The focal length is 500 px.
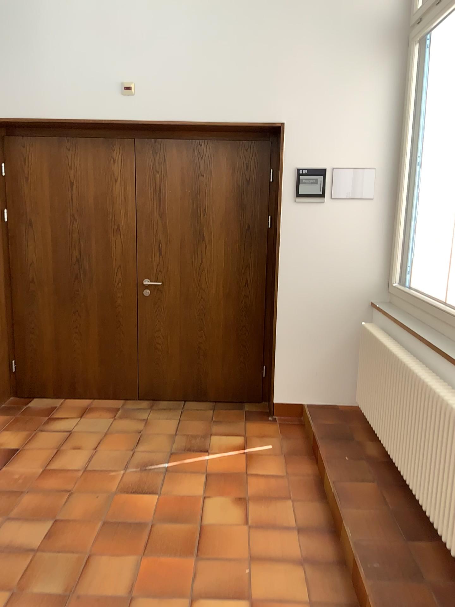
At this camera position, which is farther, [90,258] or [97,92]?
[90,258]

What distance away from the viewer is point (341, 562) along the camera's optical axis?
2.32 metres

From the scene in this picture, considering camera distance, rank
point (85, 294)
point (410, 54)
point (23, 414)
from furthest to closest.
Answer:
point (85, 294)
point (23, 414)
point (410, 54)

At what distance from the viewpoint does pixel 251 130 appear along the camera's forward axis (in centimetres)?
379

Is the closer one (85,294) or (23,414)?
(23,414)

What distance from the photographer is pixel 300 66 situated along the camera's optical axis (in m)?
3.51

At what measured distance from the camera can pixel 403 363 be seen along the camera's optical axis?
264 cm

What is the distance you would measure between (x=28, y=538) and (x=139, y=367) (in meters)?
1.87

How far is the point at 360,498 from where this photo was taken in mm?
2629

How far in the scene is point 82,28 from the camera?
3502 mm

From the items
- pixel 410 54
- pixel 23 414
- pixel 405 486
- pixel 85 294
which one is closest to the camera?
pixel 405 486

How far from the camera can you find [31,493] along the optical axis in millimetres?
2797

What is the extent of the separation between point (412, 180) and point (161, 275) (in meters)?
2.02

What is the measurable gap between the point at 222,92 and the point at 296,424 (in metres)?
2.46

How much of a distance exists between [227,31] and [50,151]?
1610 mm

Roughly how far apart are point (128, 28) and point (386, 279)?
2.56 meters

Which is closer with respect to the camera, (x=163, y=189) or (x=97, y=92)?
(x=97, y=92)

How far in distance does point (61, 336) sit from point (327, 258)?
7.34 feet

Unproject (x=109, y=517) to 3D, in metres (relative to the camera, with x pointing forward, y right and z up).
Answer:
(2.62, -0.61, -1.14)

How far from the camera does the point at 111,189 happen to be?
3.95 m

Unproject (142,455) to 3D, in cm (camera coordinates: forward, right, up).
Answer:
(326, -54, -102)

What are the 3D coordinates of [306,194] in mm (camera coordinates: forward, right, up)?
(3658, 573, 741)

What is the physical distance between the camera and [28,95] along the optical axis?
142 inches
